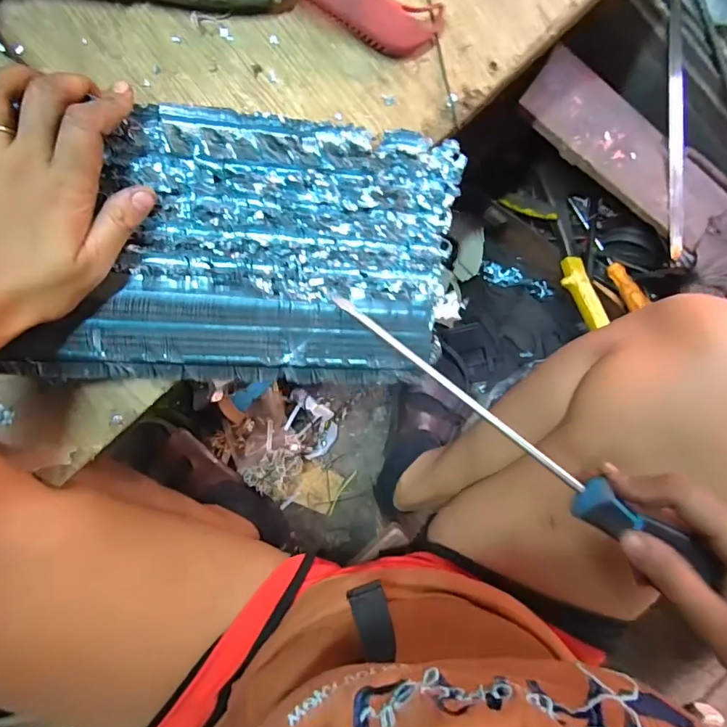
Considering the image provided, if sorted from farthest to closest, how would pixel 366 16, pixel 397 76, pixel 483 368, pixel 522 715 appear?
pixel 483 368 > pixel 397 76 > pixel 366 16 > pixel 522 715

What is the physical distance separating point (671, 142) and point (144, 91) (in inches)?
18.69

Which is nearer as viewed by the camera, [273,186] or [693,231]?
[273,186]

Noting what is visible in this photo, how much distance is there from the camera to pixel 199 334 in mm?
298

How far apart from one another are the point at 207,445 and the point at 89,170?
48.7 cm

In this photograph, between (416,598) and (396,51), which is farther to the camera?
(416,598)

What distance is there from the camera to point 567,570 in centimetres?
37.2

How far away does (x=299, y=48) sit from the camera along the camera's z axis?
0.295 m

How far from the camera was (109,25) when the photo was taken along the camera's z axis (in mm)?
282

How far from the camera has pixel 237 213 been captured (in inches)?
11.43

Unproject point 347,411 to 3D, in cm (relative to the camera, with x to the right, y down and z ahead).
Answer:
(-2.4, 6.8, 68.2)

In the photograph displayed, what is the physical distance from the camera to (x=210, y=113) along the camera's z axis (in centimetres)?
27.2

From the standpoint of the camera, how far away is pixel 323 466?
0.692 metres

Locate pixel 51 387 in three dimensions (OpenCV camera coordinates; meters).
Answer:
(-0.217, 0.015, 0.320)

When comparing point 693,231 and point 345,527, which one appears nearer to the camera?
point 693,231

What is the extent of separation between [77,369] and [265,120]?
0.646 ft

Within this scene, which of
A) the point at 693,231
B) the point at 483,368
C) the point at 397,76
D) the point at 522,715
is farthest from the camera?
the point at 483,368

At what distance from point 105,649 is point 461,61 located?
515 millimetres

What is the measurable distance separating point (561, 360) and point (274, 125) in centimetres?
28.6

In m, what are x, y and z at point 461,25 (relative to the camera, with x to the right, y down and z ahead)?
(0.066, -0.231, 0.301)

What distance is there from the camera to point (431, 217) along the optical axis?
0.316 meters

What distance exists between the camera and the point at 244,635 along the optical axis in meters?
0.376

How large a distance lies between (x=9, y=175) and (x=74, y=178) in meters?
0.032
